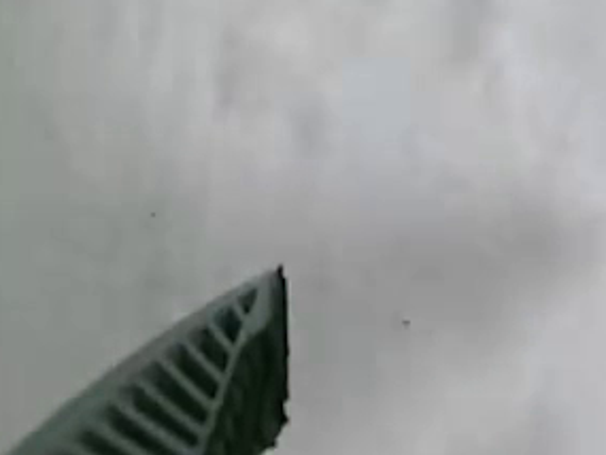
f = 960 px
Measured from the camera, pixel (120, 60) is 15.5 centimeters away.
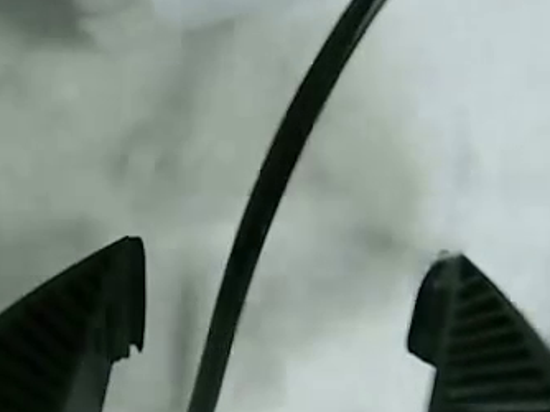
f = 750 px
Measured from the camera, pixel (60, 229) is 14.1 centimeters away.
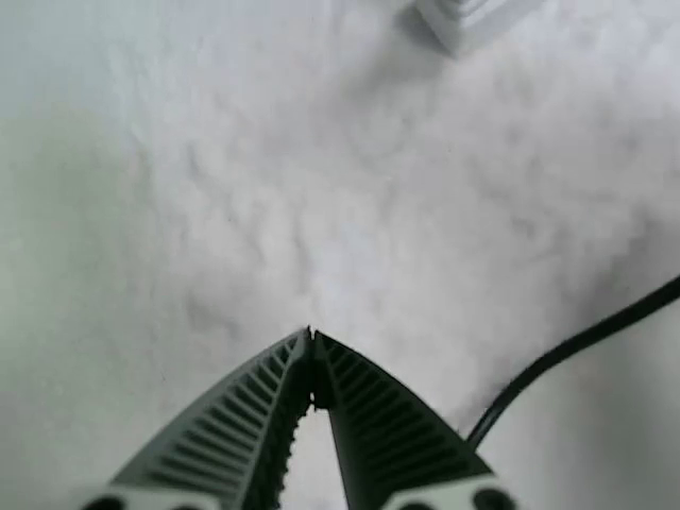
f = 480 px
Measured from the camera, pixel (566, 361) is 14.9 centimeters away.
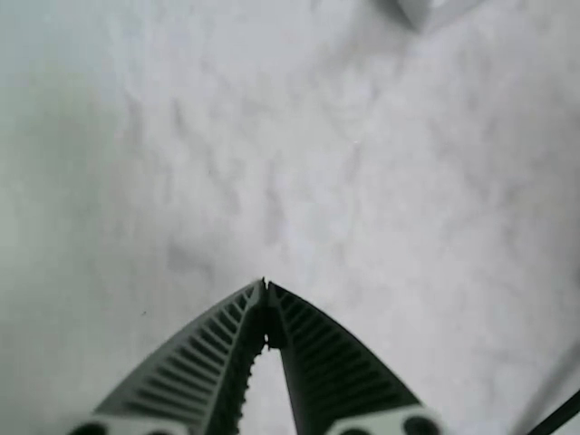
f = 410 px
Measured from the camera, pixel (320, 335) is 10.1 centimeters away.
